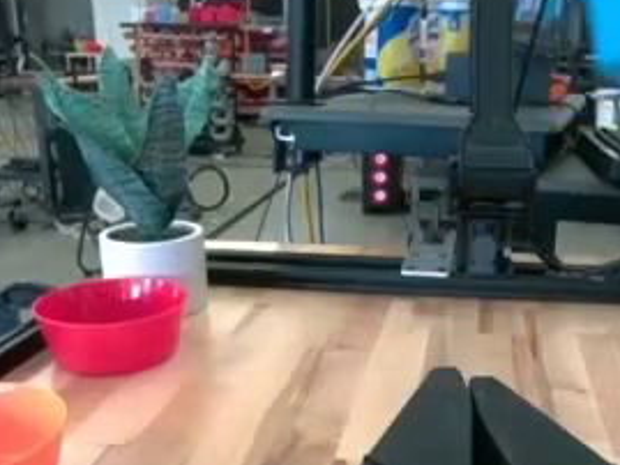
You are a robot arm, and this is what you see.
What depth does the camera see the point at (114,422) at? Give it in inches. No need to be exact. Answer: 17 inches
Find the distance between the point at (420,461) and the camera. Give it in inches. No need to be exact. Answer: 3 inches
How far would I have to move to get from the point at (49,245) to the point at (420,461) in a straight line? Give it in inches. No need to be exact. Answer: 140 inches
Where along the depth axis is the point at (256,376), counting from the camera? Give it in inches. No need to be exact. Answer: 19 inches
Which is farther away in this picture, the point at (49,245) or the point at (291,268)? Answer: the point at (49,245)
